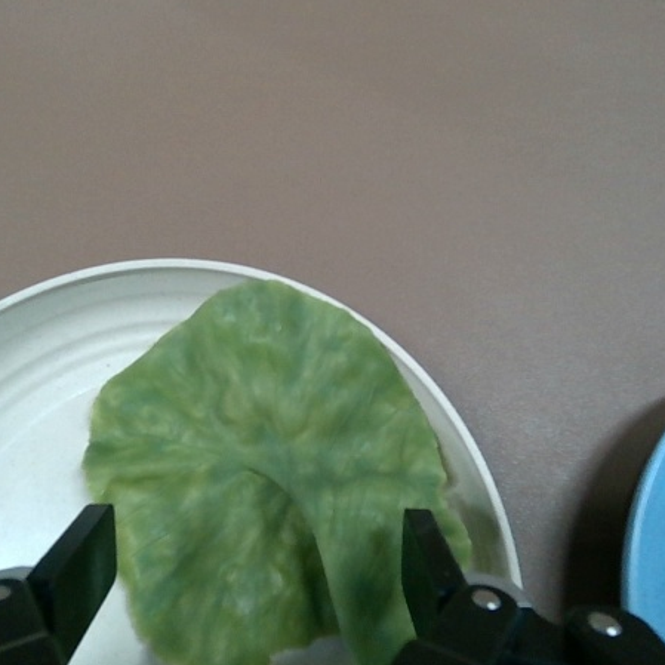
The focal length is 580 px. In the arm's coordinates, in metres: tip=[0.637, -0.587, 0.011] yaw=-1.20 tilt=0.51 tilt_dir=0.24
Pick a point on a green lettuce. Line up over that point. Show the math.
Green lettuce: pixel (262, 449)
Where the gripper would land: (258, 544)
Gap right in the picture ~ 0.001 m
Gap up in the picture ~ 0.027 m
Picture right, in the arm's axes = (cos(yaw), sin(yaw)) = (cos(-1.20), sin(-1.20)) = (0.362, -0.932)
Picture up, in the arm's axes = (-sin(yaw), cos(yaw)) = (0.932, 0.362)
Move = gap right * picture right + gap up * picture up = 0.001 * (0.362, -0.932) + 0.027 * (0.932, 0.362) = (0.026, 0.009) m
Target = tip + move = (0.637, -0.587) + (0.026, 0.009) = (0.663, -0.578) m
Length of the move = sqrt(0.026**2 + 0.009**2) = 0.028 m
Lined up to begin with (within 0.02 m)? 0.028 >= 0.02, so no
